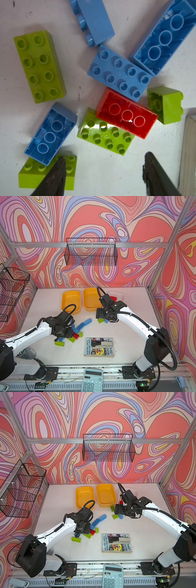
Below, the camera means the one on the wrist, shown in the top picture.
Query: Okay, how far behind point (142, 189) does point (172, 76) sit in centimetres? Roughly is fine. Reply in plain English.
Result: Something like 8 centimeters.
Query: What's the distance from my viewpoint to the upturned red brick near (126, 113) in centimetres? Roughly is fine. Reply in plain English.
Result: I'd say 14 centimeters.
Query: is the lime brick near (35, 174) closer than 8 centimeters to the camera
Return a boolean.
Result: False
Query: At what distance from the camera does point (79, 110) appear in centimetres? Roughly is fine. Reply in plain English.
Result: That's 15 centimeters.
